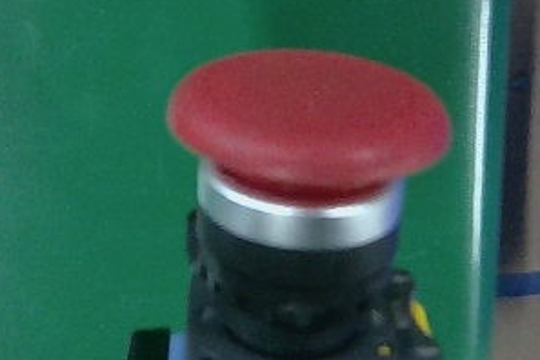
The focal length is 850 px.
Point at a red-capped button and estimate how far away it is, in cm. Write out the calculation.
Location: (295, 124)
Opposite edges: (170, 125), (450, 125)
Span in pixels = 450 − 170 = 280 px
Actual span ≈ 4.7 cm
Depth = focal length × actual span ÷ span in pixels = 850 × 4.7 ÷ 280 = 14.3 cm
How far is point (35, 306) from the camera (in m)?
0.219
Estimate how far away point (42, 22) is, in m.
0.198
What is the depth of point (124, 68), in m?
0.203
